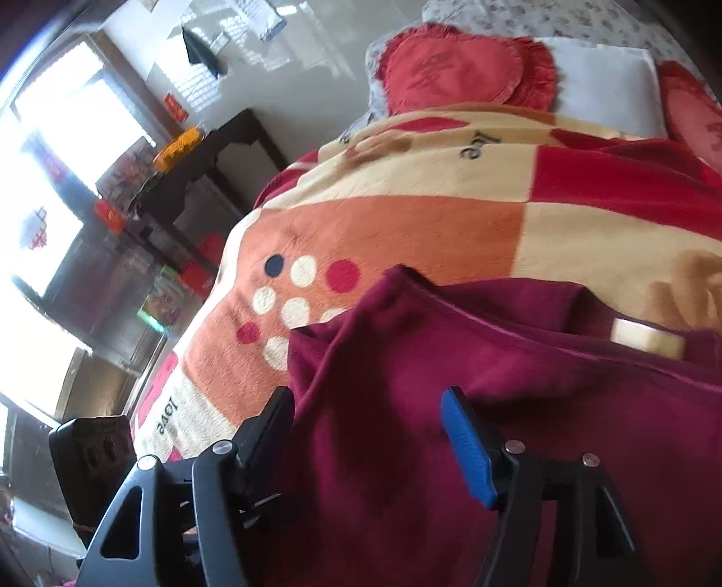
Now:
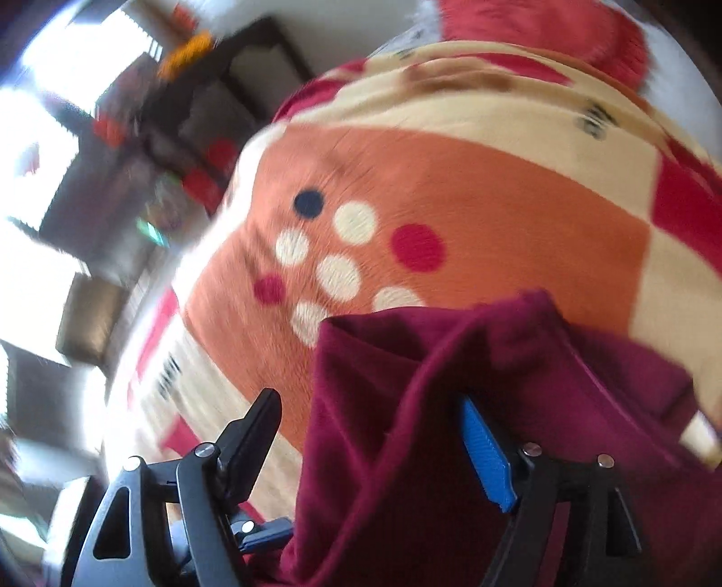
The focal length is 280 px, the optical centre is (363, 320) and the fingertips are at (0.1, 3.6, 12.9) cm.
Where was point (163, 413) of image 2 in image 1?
[159, 446]
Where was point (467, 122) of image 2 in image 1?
[378, 182]
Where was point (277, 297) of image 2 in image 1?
[254, 337]
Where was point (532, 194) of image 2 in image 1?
[420, 217]
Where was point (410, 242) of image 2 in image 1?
[337, 274]
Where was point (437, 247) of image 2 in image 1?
[354, 272]
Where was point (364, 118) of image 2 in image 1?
[313, 197]
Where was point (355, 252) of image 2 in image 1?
[305, 292]
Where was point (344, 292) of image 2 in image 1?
[300, 322]
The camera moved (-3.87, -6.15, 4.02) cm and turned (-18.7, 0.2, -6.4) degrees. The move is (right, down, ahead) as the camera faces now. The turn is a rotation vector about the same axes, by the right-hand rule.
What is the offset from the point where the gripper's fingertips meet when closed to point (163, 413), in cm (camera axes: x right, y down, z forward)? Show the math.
In image 1: (159, 446)
Lens distortion: too large to triangulate
Depth: about 23.9 cm
Right of the camera: about -22.2 cm
Down from the camera: about 10.3 cm
Offset = (right, down, depth) - fingertips = (-22.2, 10.3, 23.9) - (0.1, 3.6, 12.9) = (-22.3, 6.7, 11.0) cm
Is that point where the fingertips would close? no
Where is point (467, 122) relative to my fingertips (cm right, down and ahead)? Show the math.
In image 1: (378, 182)
Lens distortion: too large to triangulate
Depth: about 14.4 cm
Right of the camera: about 7.0 cm
Down from the camera: about -13.5 cm
Offset = (right, down, depth) - fingertips = (7.0, -13.5, 14.4) - (0.1, 3.6, 12.9) = (6.9, -17.1, 1.5) cm
Is that point where the fingertips would close? no
